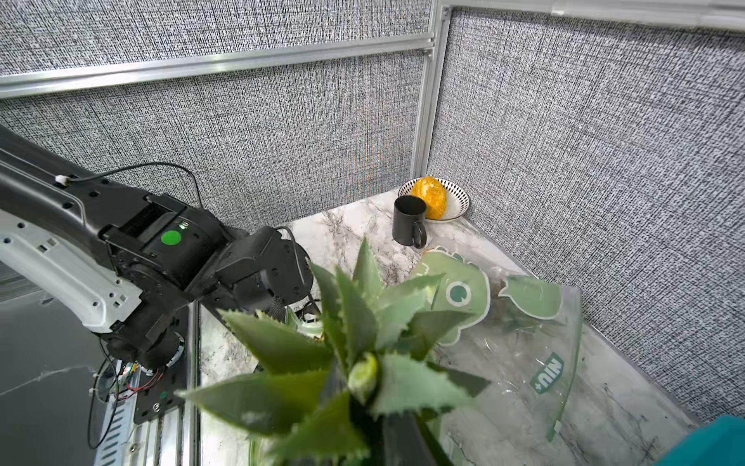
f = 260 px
**Question:** The black mug seen at 409,207 — depth?
**Answer:** 0.687 m.

**Question:** What's the black mug seen at 409,207's width?
**Answer:** 0.078 m.

